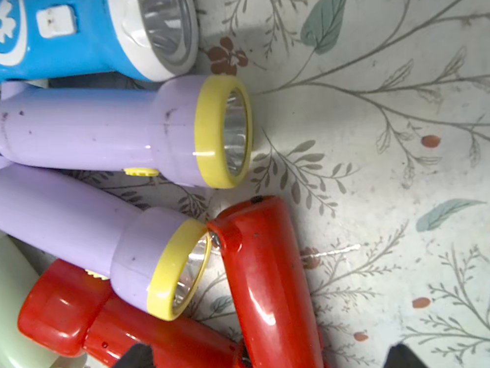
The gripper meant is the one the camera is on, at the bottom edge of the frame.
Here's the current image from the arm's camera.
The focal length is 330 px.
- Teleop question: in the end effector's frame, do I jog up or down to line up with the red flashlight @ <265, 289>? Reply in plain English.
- Move the gripper down.
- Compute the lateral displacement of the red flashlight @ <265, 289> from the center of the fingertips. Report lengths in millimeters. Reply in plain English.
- Should be 4 millimetres left.
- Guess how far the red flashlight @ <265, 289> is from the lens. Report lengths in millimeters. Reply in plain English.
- It's about 147 millimetres away.
